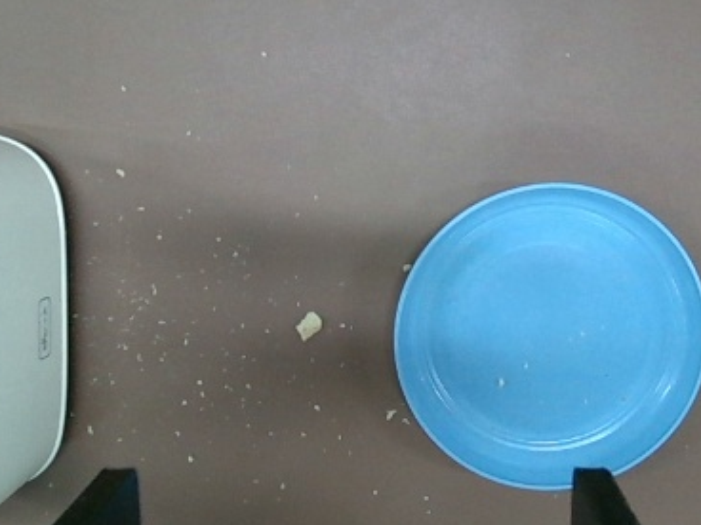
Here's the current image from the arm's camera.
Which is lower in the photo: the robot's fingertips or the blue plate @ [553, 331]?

The robot's fingertips.

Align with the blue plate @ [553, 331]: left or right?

Right.

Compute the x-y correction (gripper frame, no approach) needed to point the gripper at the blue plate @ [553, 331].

4.2 inches to the right, then 1.9 inches down.

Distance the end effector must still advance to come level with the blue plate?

Approx. 12.3 inches.

